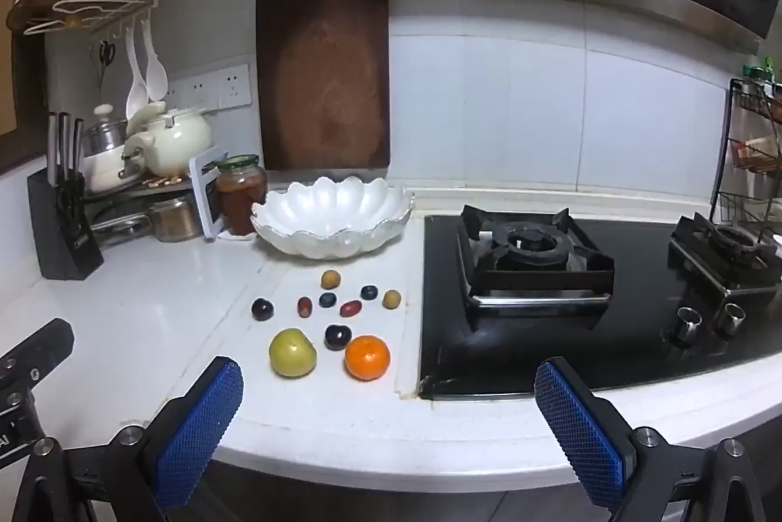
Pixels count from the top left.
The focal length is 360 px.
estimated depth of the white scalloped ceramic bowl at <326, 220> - 69.6 centimeters.
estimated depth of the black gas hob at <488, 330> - 39.5 centimeters.
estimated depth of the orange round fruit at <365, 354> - 33.6 centimeters.
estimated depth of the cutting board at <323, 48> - 60.5 centimeters.
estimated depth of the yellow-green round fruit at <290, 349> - 33.1 centimeters.
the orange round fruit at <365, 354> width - 4.4 centimeters.
